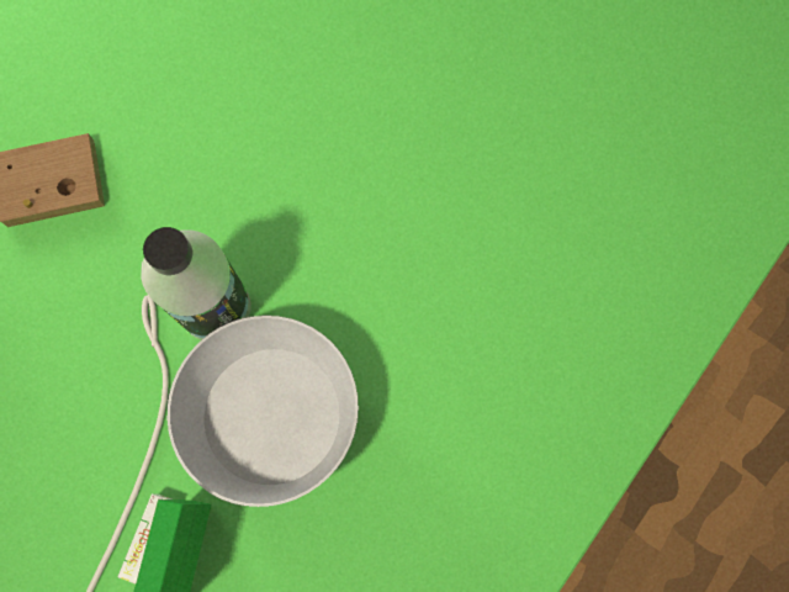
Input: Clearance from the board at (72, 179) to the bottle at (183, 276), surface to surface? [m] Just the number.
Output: 0.108
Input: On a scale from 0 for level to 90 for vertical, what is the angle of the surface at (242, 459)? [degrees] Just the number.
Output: 0
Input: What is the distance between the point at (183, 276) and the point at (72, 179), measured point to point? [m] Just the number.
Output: 0.223
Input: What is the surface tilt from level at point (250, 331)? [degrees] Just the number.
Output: 75
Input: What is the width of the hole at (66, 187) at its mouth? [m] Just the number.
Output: 0.017
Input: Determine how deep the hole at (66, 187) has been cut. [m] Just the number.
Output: 0.013
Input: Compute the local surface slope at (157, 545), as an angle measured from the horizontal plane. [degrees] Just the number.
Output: 0
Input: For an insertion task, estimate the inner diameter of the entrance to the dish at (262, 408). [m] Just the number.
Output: 0.140
